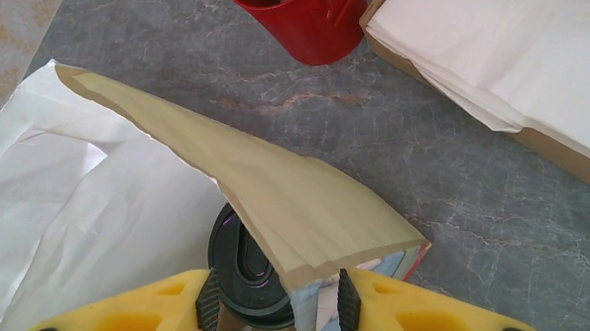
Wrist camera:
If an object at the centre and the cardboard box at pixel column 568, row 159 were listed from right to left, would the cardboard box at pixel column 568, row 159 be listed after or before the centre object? before
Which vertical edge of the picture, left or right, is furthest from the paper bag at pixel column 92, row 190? right
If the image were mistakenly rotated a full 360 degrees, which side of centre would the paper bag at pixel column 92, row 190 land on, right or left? left
